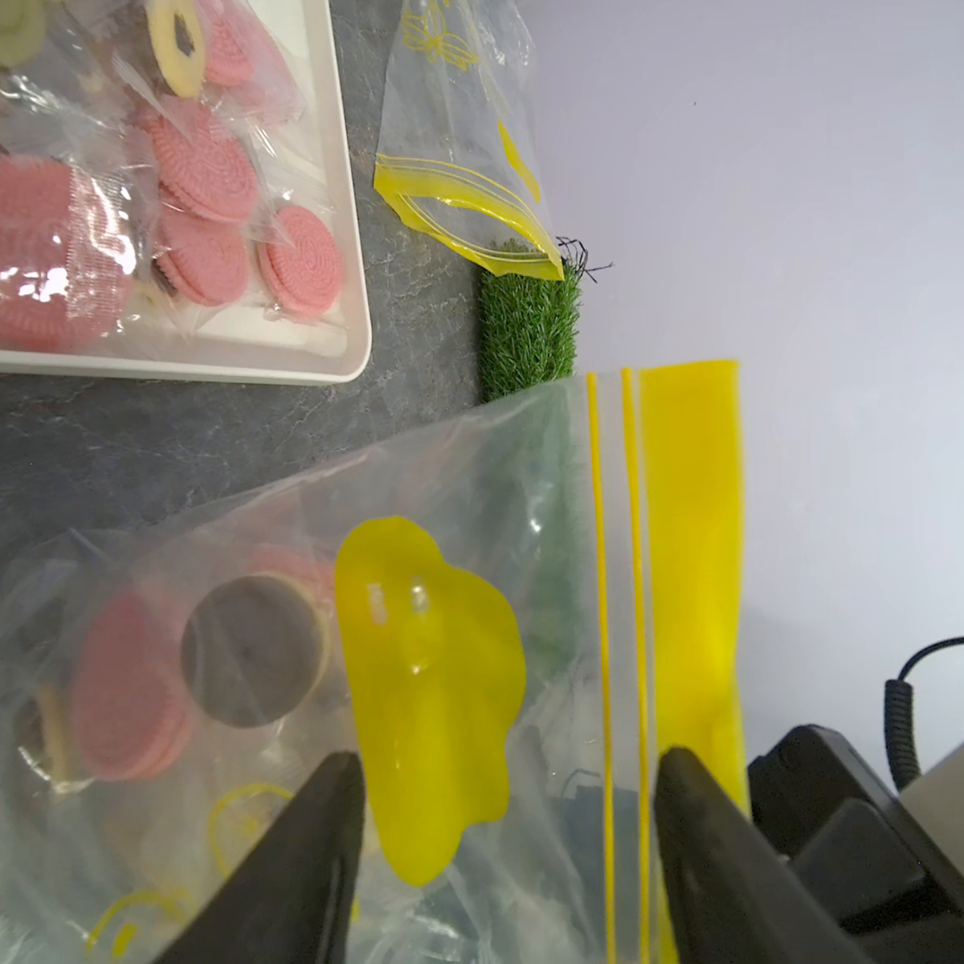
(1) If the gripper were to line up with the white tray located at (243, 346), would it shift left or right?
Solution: left
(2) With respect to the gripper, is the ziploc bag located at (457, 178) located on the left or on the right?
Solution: left
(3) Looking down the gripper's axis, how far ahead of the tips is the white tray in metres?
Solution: 0.162 meters
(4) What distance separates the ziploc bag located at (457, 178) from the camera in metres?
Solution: 0.348 meters
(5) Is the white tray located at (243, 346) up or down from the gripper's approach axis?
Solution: up
